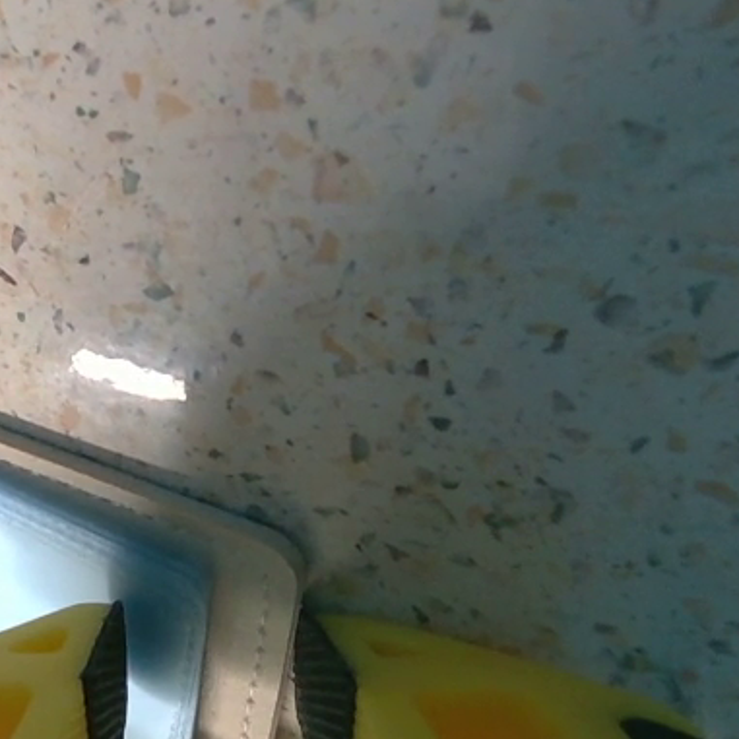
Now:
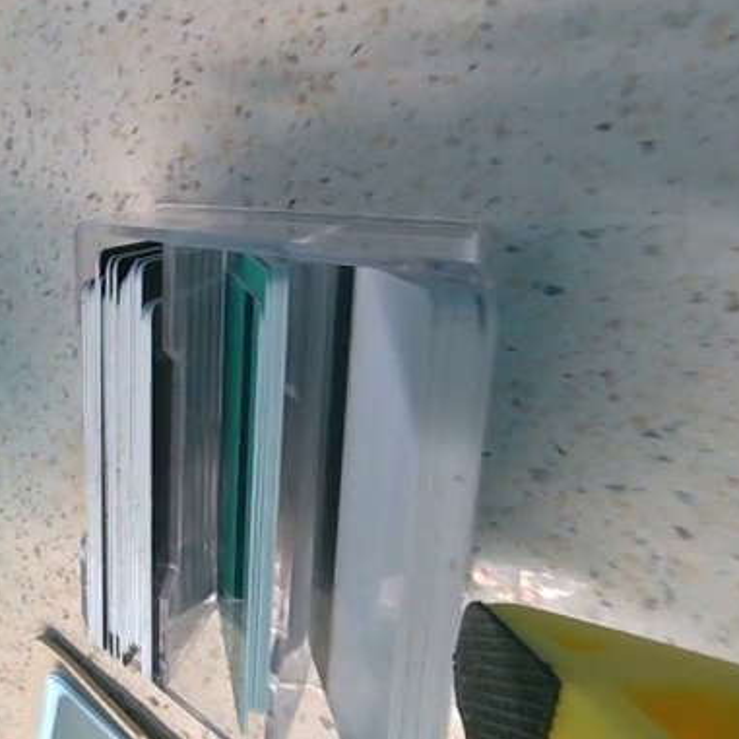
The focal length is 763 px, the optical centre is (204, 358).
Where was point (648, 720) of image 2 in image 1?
on the gripper
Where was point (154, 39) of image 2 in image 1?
out of view
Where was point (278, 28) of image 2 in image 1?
out of view
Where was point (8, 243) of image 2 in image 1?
out of view
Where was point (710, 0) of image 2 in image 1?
out of view
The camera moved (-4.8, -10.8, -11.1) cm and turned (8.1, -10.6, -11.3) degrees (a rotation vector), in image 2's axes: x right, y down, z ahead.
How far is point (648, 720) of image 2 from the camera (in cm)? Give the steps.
Match in image 1: it moves with the camera, so can't triangulate
Depth ≈ 6.8 cm
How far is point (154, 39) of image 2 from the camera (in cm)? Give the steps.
Match in image 1: out of view, so can't triangulate
Depth ≈ 20.6 cm
